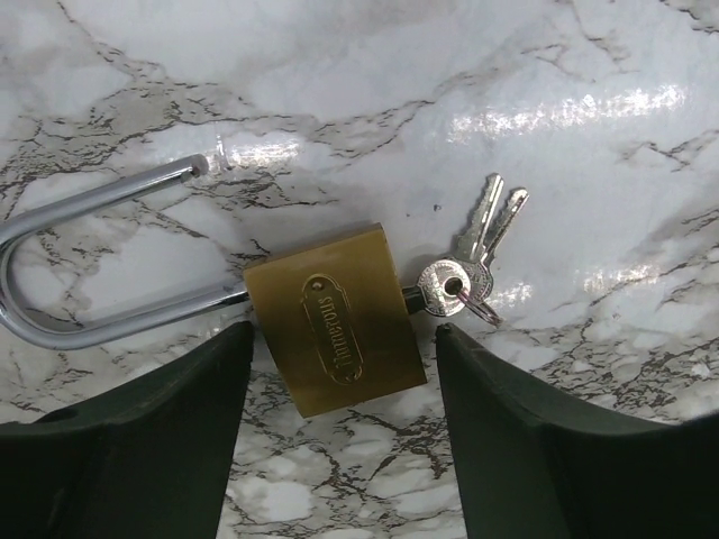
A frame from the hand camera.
Please report the distance between the fingertips and the brass padlock near <328, 300>. Answer in cm. Number only.
1.9
